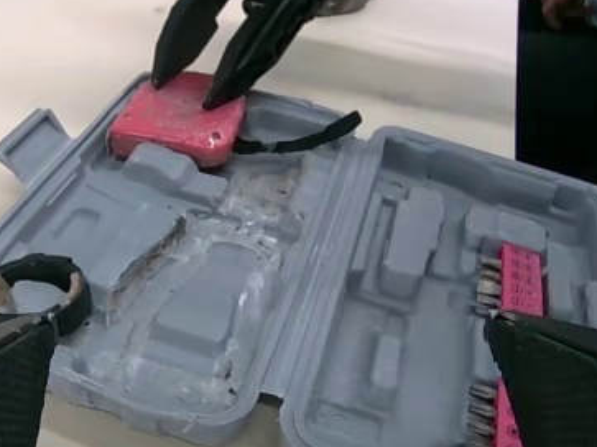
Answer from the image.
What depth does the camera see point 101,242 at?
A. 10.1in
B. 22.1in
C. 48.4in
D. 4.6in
A
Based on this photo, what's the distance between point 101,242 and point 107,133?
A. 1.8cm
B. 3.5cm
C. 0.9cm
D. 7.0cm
D
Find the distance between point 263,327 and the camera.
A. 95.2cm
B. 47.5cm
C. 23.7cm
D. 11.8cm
C
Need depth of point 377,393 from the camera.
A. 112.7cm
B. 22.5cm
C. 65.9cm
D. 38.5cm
B
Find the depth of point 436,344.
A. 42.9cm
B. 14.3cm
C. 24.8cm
C
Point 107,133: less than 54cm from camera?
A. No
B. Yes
B
